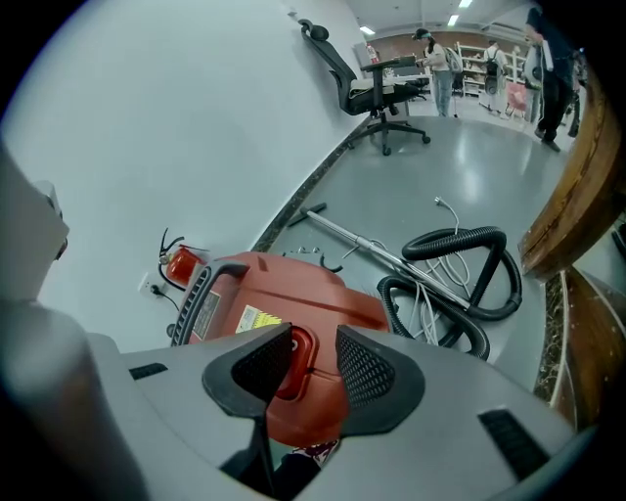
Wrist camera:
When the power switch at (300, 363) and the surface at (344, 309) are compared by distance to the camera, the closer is the power switch at (300, 363).
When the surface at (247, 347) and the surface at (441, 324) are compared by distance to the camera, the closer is the surface at (247, 347).
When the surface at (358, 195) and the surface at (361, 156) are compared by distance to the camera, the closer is the surface at (358, 195).
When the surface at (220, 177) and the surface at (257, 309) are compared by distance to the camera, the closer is the surface at (257, 309).
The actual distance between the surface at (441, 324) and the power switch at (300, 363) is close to 19.9 inches.
